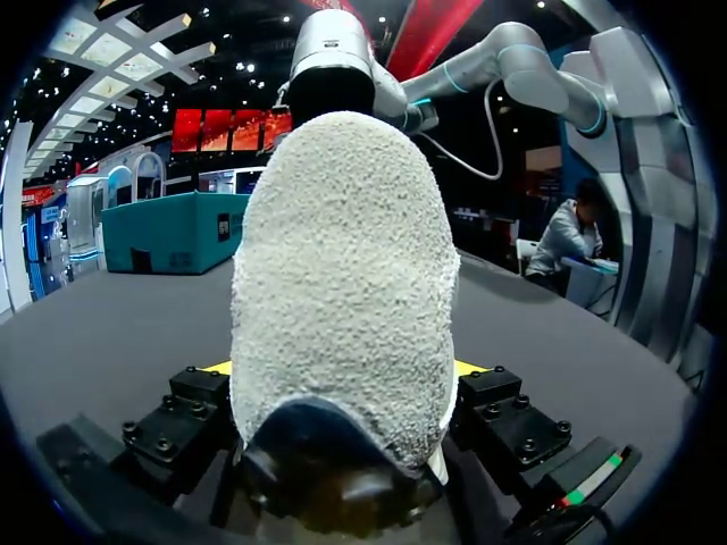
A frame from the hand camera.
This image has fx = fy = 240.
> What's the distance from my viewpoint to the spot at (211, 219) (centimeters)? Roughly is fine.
Along the camera's viewing axis, the spot at (211, 219) is 38 cm out.
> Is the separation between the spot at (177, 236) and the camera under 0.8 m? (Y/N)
Y.
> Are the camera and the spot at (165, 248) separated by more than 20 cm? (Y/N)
Y.
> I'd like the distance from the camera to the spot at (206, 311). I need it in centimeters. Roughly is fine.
The distance from the camera to the spot at (206, 311) is 23 cm.
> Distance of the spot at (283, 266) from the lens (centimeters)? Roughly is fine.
The spot at (283, 266) has a depth from the camera of 5 cm.
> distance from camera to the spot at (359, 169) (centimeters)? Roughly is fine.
From the lens, the spot at (359, 169) is about 6 cm away.
